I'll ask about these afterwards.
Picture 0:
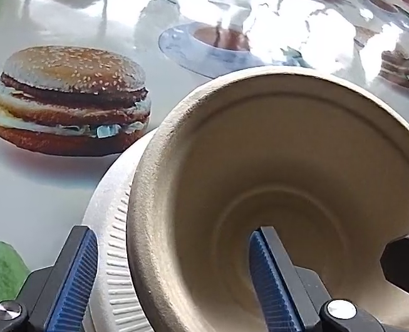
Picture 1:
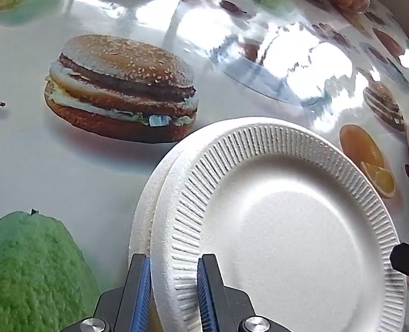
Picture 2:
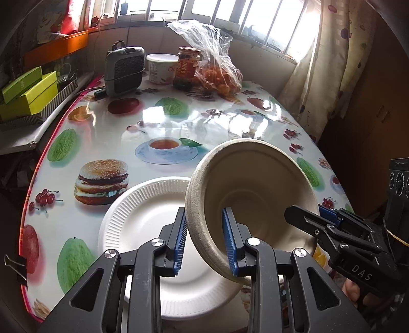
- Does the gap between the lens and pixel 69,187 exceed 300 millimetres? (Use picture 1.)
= No.
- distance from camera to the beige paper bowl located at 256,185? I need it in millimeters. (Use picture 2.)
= 166
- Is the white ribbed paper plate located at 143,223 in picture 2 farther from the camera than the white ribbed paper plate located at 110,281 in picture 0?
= Yes.
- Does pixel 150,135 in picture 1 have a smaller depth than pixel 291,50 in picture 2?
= Yes.
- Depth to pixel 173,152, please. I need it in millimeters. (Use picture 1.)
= 157
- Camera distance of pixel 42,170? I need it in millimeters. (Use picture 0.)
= 183
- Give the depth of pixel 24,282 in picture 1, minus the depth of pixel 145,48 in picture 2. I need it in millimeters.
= -368
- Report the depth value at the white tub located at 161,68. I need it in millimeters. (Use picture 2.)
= 388
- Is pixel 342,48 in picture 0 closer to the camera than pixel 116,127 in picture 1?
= No.
